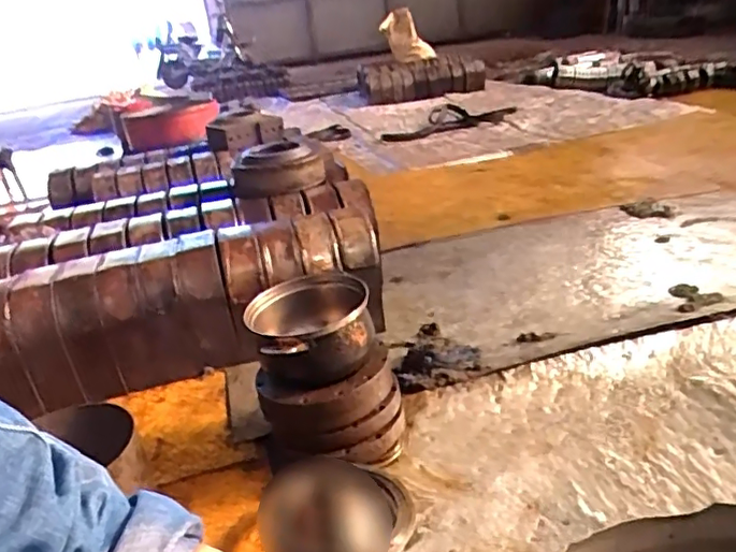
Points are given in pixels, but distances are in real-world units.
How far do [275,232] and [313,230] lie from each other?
9.1cm

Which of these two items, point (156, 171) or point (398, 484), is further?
point (156, 171)

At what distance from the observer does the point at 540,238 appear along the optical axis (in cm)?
192.5

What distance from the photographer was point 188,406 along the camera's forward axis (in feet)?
4.41

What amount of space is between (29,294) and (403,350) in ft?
2.83

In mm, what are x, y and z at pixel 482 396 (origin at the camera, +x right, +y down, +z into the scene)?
(218, 229, 1178)

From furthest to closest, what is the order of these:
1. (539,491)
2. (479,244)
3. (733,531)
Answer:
(479,244), (539,491), (733,531)

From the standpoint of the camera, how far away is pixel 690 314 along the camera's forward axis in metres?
1.46

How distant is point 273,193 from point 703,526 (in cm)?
152.0

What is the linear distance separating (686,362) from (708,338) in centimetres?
11.2

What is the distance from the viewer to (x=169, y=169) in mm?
2528

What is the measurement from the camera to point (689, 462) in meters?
1.04

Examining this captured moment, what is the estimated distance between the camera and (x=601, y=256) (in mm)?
1817

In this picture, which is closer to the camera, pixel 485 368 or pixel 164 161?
pixel 485 368

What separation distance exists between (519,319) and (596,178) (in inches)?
52.66

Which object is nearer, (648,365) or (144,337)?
(648,365)

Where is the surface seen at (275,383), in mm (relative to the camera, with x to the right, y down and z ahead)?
(-162, 189, 1089)

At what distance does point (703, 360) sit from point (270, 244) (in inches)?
37.80

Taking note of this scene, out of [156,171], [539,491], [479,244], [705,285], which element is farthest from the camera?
[156,171]

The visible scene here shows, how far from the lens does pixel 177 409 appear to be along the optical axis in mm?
1341

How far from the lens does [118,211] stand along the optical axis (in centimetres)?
199.0

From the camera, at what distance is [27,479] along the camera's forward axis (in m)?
0.29

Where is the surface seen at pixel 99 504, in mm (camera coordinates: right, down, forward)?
(-140, 119, 324)
